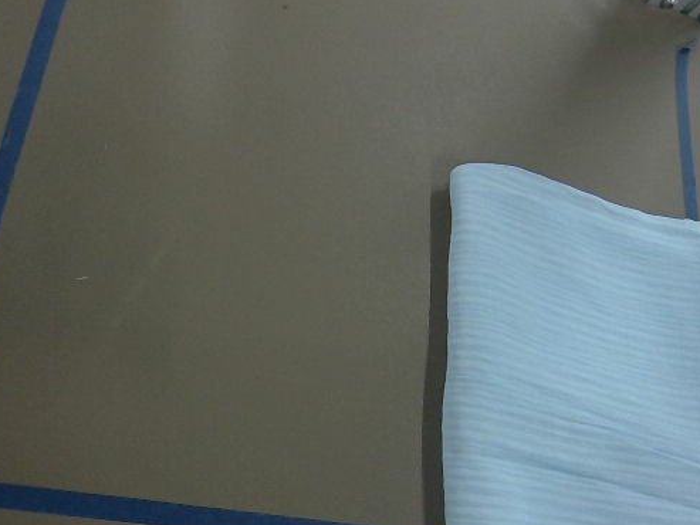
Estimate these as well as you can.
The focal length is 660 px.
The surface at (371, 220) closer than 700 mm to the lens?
yes
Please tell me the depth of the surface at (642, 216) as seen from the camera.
413 mm
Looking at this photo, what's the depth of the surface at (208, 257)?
322 mm
